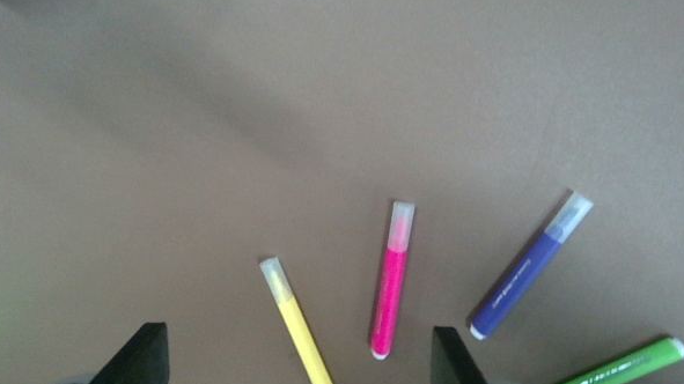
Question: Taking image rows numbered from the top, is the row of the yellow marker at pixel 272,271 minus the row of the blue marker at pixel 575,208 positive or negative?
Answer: positive

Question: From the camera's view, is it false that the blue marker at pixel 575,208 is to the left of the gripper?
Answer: yes

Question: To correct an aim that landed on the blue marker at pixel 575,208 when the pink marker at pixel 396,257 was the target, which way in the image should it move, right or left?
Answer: left

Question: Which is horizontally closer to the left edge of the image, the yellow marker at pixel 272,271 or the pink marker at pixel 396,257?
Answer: the yellow marker

